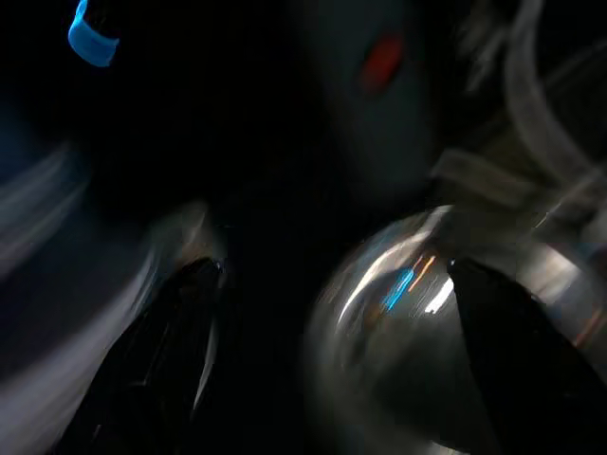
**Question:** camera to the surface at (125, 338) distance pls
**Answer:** I'd estimate 0.077 m.

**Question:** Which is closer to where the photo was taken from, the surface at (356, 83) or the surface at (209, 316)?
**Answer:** It's the surface at (209, 316).

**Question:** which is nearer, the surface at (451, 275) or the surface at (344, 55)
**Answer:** That's the surface at (451, 275).

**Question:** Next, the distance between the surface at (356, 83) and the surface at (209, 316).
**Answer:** Best guess: 0.374 m.

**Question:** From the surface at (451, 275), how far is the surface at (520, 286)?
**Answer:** Best guess: 0.024 m.

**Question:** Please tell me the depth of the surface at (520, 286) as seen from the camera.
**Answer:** I'd say 0.090 m.

